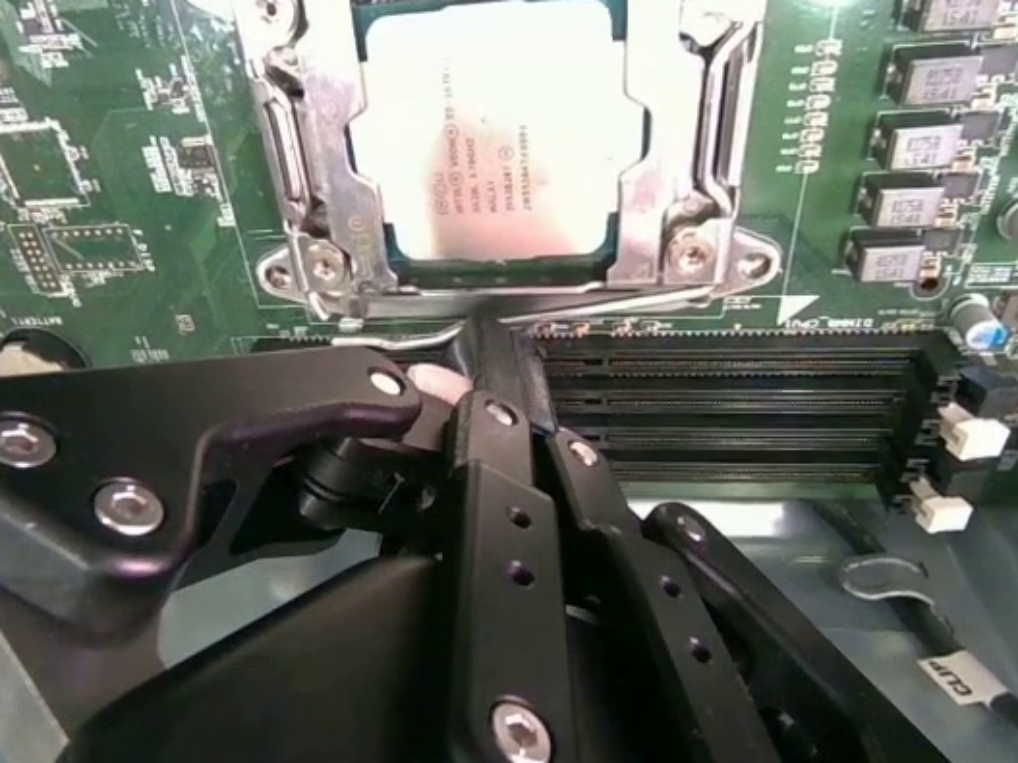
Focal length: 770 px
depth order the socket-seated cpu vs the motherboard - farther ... the motherboard
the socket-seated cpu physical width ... 5 cm
